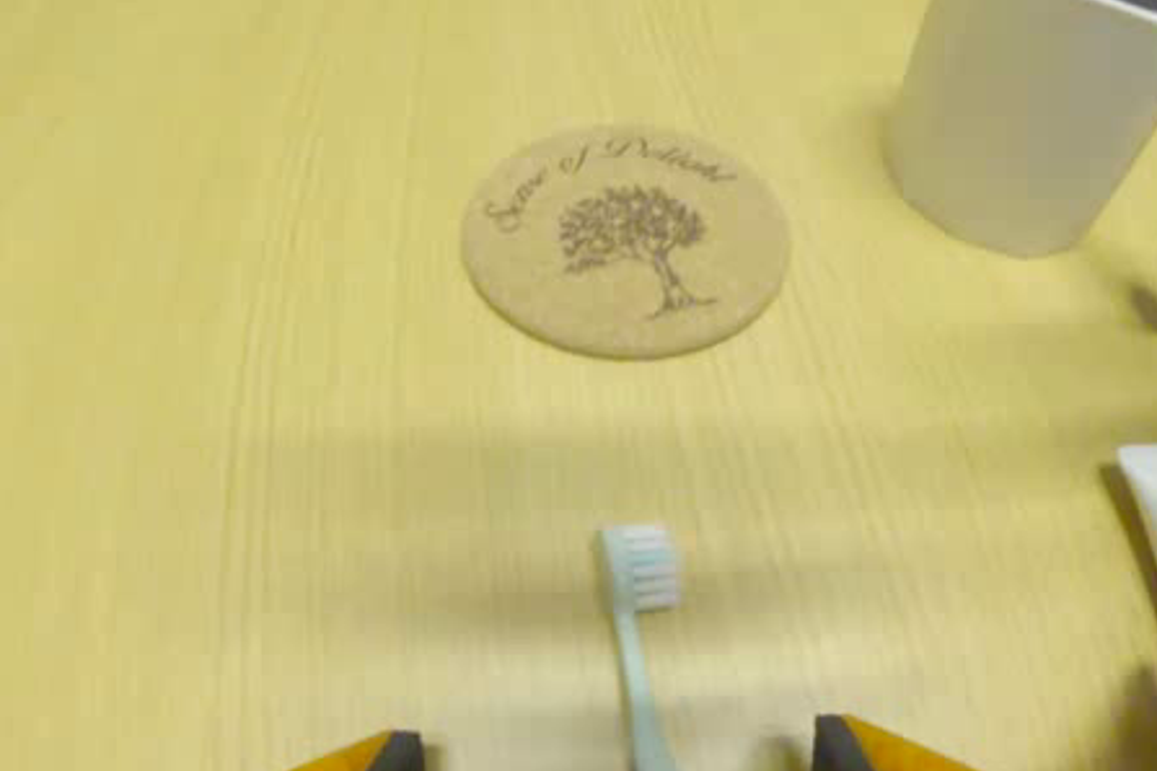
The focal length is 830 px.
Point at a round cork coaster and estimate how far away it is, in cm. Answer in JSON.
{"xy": [619, 221], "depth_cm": 19.8}
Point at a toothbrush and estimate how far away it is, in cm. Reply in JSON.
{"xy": [643, 562], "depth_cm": 15.5}
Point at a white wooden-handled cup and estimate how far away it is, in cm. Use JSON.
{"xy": [1067, 27], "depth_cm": 14.3}
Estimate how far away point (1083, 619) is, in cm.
14.9
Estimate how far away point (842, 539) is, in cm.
15.9
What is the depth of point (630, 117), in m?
0.23
